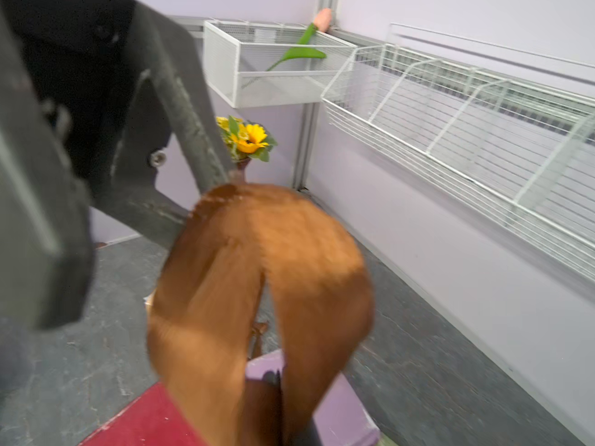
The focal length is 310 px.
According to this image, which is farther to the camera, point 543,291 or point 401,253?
point 401,253

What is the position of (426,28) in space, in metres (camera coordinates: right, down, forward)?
(0.224, -0.318, 0.547)

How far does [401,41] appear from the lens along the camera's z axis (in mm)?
586

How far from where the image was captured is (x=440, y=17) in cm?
52.5

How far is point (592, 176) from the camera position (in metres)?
0.419

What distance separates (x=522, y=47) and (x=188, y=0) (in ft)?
1.783

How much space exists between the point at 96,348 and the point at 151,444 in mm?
214

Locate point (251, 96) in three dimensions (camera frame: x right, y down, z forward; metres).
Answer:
(-0.080, -0.201, 0.515)

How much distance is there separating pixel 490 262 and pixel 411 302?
163 millimetres

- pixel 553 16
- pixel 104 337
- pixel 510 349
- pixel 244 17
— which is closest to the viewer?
pixel 553 16

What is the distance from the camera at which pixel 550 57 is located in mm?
428

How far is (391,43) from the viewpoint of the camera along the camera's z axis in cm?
60.2

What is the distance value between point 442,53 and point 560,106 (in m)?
0.195

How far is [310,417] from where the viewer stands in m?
0.070

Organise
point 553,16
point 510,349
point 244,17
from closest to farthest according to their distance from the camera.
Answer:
point 553,16
point 510,349
point 244,17

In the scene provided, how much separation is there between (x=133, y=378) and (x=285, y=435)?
1.540 feet

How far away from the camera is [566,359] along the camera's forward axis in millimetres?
487

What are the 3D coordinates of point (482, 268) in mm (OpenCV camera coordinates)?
(317, 72, 555)

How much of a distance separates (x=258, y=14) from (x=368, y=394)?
2.268ft

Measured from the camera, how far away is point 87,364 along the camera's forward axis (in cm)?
43.8

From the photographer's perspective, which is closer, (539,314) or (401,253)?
(539,314)

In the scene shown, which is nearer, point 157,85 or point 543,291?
point 157,85

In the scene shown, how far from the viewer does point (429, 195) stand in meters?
0.605
